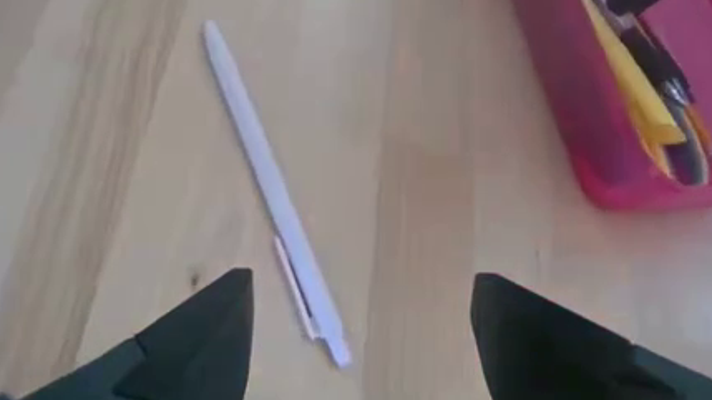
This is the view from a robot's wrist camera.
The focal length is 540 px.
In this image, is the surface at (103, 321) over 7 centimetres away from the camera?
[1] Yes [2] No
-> 1
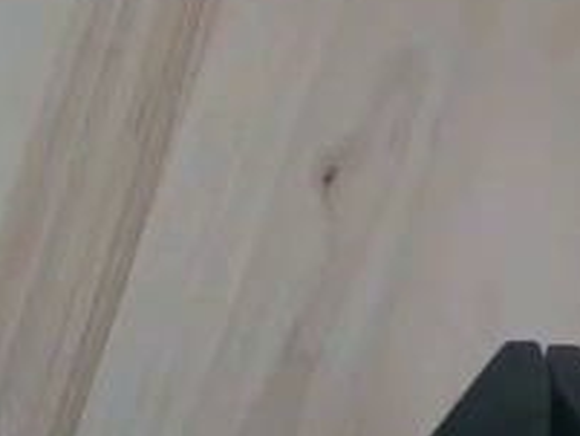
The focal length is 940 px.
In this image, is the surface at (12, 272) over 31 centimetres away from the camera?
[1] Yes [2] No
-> 2
